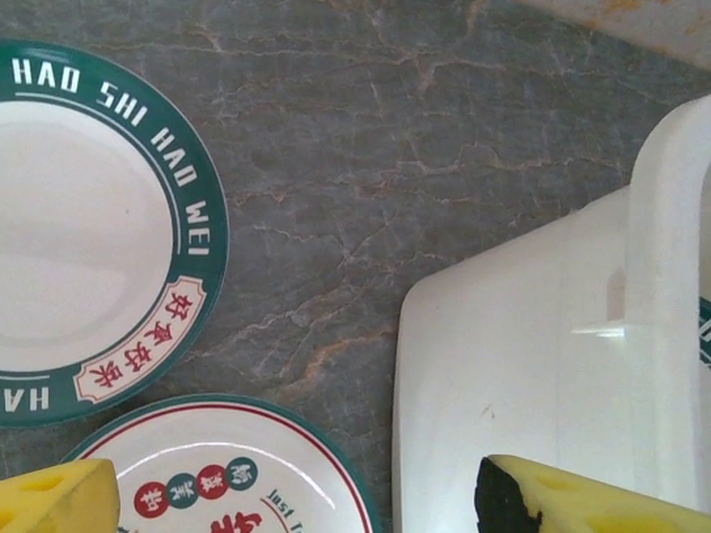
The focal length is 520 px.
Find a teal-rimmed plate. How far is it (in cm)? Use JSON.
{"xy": [51, 216], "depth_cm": 24.9}
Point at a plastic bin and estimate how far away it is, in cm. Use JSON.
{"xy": [549, 350], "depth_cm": 17.2}
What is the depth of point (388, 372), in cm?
29.5
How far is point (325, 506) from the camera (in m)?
0.263
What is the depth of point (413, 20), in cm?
33.8
